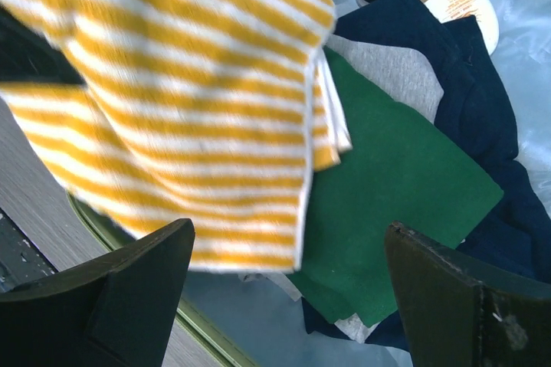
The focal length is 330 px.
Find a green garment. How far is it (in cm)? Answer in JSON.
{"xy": [405, 178], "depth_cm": 25.2}
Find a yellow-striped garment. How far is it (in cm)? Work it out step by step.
Pixel: (200, 126)
Edges: (26, 135), (347, 135)
Size in pixels = 347 − 26 = 321 px
Actual size ≈ 20.7 cm
Distance = focal length × actual size / size in pixels = 330 × 20.7 / 321 = 21.3 cm
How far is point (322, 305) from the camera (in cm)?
28.2
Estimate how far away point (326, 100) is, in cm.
25.1
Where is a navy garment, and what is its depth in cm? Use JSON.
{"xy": [514, 240], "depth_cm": 25.7}
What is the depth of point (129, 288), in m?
0.093
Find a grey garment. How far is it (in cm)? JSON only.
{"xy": [397, 67], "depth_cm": 28.3}
